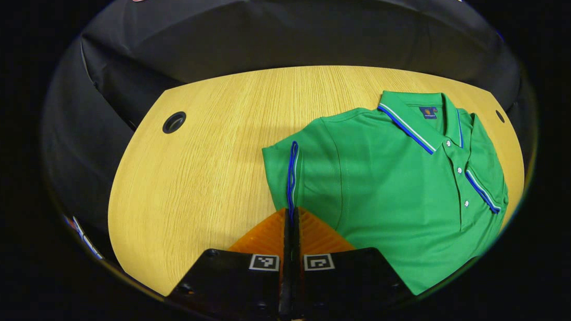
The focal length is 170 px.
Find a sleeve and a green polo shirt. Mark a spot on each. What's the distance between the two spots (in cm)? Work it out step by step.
Sleeve: at (317, 190), depth ≈ 15.4 cm
Green polo shirt: at (389, 170), depth ≈ 15.5 cm
Difference across the image ≈ 8.1 cm
Depth difference = 15.5 - 15.4 = 0.1 cm
Distance = sqrt(difference across the image^2 + depth difference^2) = sqrt(8.1^2 + 0.1^2) = 8.1 cm
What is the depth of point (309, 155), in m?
0.178
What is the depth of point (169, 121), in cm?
23.6
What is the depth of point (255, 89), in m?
0.259
